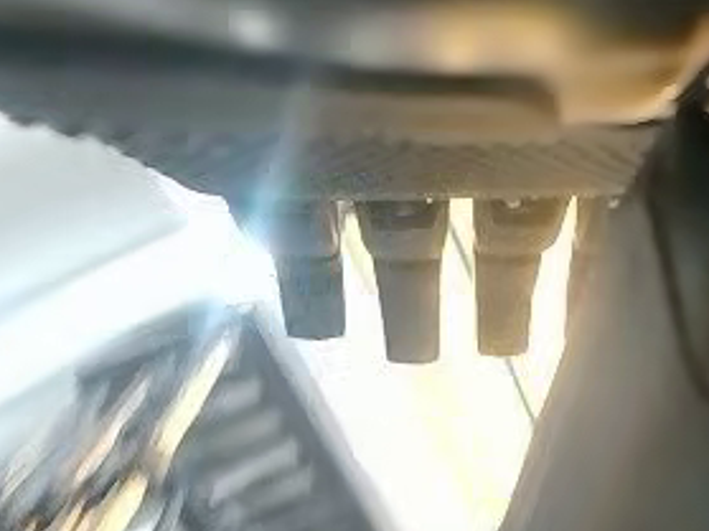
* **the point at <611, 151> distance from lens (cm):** 6.9
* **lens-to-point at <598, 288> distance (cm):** 5.8
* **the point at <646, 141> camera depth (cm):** 6.5
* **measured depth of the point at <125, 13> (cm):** 5.7
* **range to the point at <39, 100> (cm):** 6.9
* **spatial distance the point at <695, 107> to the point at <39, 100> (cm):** 5.0
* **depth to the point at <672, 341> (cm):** 4.9
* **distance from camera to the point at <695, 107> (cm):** 5.5
